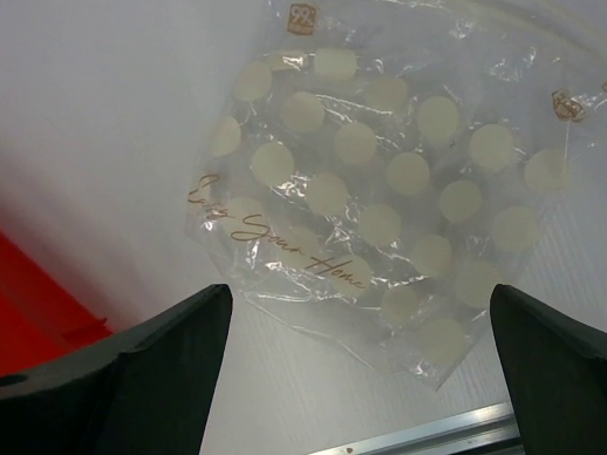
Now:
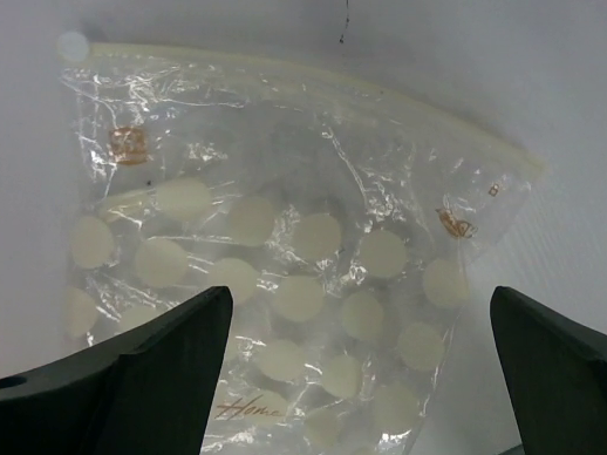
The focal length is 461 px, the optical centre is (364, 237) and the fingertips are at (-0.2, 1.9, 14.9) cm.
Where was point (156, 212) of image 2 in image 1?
[311, 72]
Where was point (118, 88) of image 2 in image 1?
out of view
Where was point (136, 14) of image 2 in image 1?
out of view
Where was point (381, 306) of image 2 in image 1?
[480, 192]
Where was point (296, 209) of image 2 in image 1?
[425, 91]
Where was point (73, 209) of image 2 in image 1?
[246, 57]
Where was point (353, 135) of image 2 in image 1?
[485, 40]
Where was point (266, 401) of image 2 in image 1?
[353, 269]
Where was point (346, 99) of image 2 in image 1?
[484, 10]
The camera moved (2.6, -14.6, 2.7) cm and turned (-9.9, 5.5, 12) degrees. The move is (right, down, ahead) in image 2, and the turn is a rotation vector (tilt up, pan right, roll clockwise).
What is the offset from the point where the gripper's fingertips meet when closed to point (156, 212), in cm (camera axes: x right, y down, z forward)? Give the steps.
In image 1: (311, 72)
Lens distortion: small
With the camera's turn undone = (311, 72) rotated by (9.9, -5.5, -12) degrees = (214, -7)
Disparity in y = -7 - 212 = -219 px
Pixels from centre = -7 - 237 = -244 px
Depth = (focal length * move down - pixels from centre * move ahead) / disparity = (461 * (-14.6) - (-244) * 2.7) / (-219) = (-6730.6 - (-658.8)) / (-219) = -6071.8 / (-219) = 27.7 cm
Right of the camera = (x - centre x) * depth / focal length = (156 - 364) * 27.7 / 461 = -12.5 cm
Down from the camera = (y - centre y) * depth / focal length = (212 - 237) * 27.7 / 461 = -1.5 cm
Offset = (right, down, depth) - fingertips = (-12.5, -1.5, 27.7) - (-0.2, 1.9, 14.9) = (-12.3, -3.4, 12.8) cm
If I closed now, would that point be between the fingertips? no
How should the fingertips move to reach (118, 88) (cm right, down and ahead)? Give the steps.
In image 1: out of view, so can't triangulate
Depth by eye ≈ 26.0 cm
Right of the camera ≈ -14.0 cm
Down from the camera ≈ -8.5 cm
Offset = (right, down, depth) - fingertips = (-14.0, -8.5, 26.0) - (-0.2, 1.9, 14.9) = (-13.8, -10.4, 11.1) cm
If I closed now, would that point be between the fingertips? no
